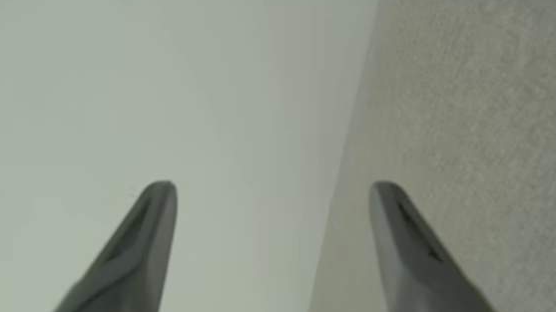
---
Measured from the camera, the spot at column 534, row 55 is 17.7 cm away.
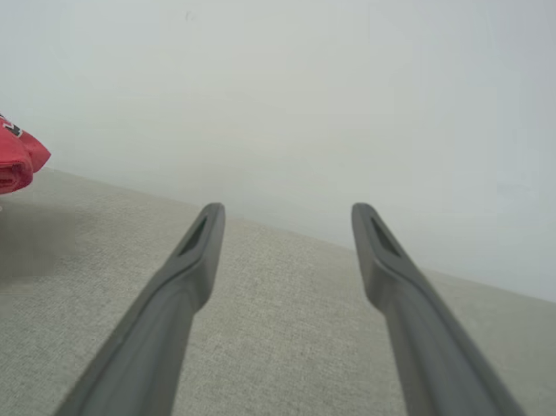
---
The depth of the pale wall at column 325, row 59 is 48.6 cm.
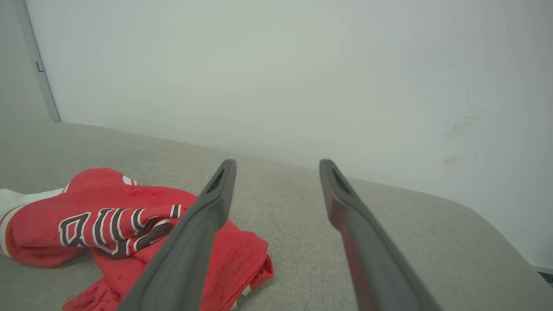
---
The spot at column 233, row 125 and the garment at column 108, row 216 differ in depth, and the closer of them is the garment at column 108, row 216.
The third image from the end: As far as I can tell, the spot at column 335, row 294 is 40.6 cm from the camera.
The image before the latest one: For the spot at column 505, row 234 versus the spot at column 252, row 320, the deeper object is the spot at column 505, row 234.
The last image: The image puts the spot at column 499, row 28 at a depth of 43.7 cm.
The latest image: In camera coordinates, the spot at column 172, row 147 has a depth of 47.2 cm.
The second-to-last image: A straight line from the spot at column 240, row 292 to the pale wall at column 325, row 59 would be 37.8 cm long.
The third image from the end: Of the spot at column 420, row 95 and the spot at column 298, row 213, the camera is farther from the spot at column 298, row 213.
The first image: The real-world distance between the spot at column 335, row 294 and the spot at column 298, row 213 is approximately 35.4 cm.
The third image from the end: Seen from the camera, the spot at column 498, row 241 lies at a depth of 19.0 cm.
